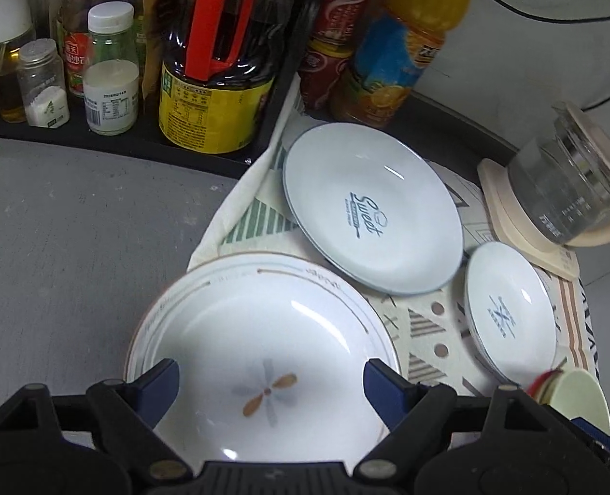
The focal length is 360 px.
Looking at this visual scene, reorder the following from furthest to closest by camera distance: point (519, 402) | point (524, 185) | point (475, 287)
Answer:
point (524, 185)
point (475, 287)
point (519, 402)

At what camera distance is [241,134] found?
0.973 feet

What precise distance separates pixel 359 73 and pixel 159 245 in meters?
0.276

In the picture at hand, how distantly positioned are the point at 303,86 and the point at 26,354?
1.252ft

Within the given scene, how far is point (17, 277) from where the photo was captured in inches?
8.58

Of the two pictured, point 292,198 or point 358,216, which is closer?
point 292,198

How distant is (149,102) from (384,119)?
26.3cm

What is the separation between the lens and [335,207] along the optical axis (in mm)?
348

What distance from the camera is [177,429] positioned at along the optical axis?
203 millimetres

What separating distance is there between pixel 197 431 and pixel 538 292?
40.9 cm

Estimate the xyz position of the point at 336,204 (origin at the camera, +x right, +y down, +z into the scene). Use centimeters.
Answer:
(3.1, -4.2, 34.9)

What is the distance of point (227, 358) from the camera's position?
24.0 cm

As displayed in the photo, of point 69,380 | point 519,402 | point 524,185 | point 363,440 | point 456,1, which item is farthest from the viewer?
point 524,185

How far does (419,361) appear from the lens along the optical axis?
0.300 metres

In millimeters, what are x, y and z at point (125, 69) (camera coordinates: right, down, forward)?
(-153, -161, 260)

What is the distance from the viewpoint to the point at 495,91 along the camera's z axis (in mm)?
432

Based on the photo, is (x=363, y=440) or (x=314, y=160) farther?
(x=314, y=160)

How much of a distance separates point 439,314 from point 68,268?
0.337 m

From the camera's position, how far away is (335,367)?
262 millimetres

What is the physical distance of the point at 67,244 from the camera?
24.6 centimetres

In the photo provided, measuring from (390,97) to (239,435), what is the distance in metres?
0.362

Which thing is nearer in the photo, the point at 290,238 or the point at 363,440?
the point at 363,440

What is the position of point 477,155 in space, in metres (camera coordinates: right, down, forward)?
(0.265, -0.145, 0.495)
